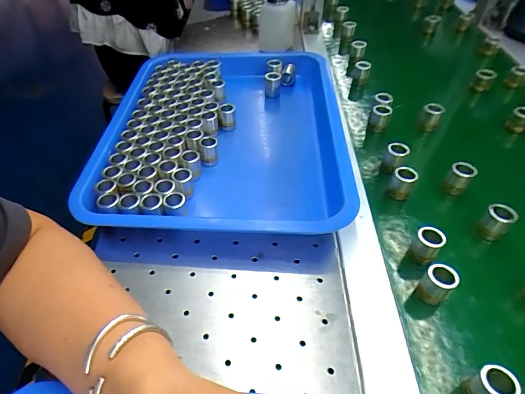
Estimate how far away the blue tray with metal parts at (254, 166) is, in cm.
46.9
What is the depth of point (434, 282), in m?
0.295
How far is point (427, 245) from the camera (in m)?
0.321
